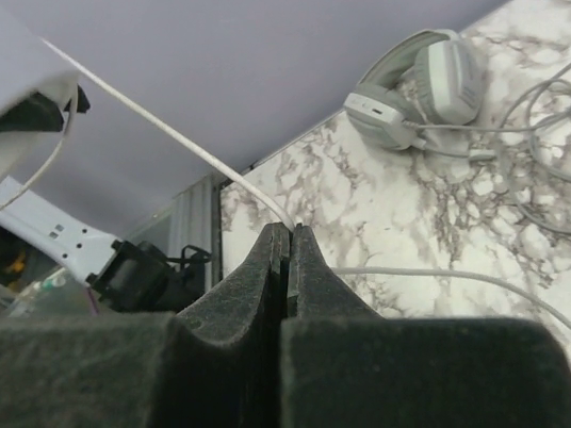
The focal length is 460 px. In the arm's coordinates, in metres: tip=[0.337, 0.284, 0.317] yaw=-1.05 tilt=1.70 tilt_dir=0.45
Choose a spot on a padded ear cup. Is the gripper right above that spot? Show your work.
Padded ear cup: pixel (374, 92)
Where the gripper would land: below the picture
Offset right in the picture: about -0.023 m
Offset up in the picture: about 0.392 m
Picture right, in the arm's axes = (cos(yaw), sin(yaw)) = (cos(-1.05), sin(-1.05)) = (0.498, -0.867)
Picture up, in the arm's axes = (-sin(yaw), cos(yaw)) = (0.867, 0.498)
Move = offset right * picture right + offset up * picture up = -0.023 * (0.498, -0.867) + 0.392 * (0.867, 0.498) = (0.328, 0.215) m
Goal = tip + move = (0.337, 0.284) + (0.328, 0.215) = (0.665, 0.499) m
Length of the move = sqrt(0.328^2 + 0.215^2) = 0.392 m
Lined up (within 0.02 m)? 0.392 >= 0.02, so no
